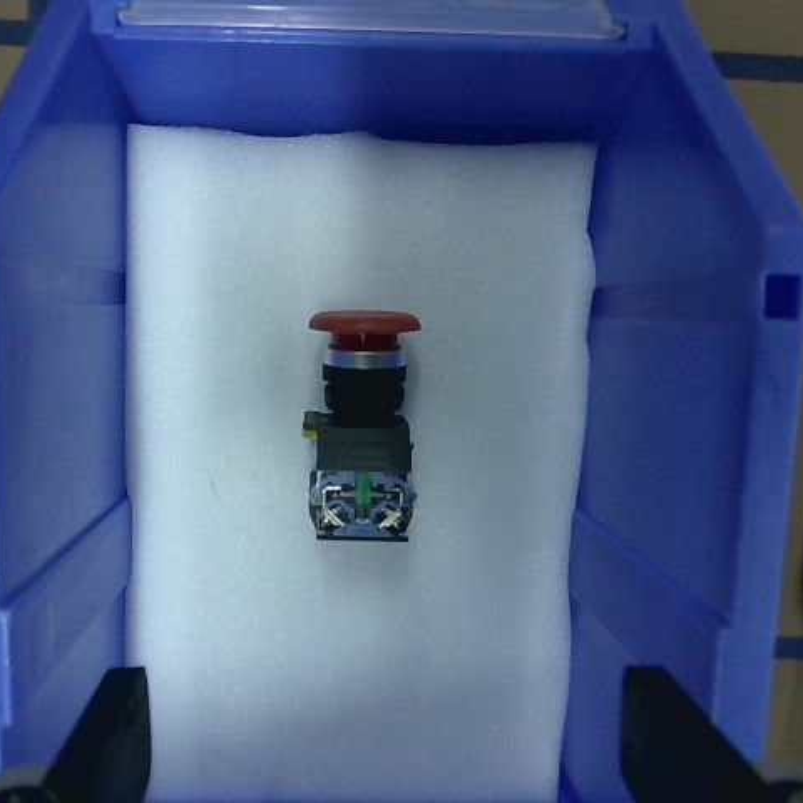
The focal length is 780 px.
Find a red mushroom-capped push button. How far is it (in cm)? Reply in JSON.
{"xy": [358, 330], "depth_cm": 25.3}
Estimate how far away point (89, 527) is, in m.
0.254
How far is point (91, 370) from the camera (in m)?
0.252
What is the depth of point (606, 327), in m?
0.272
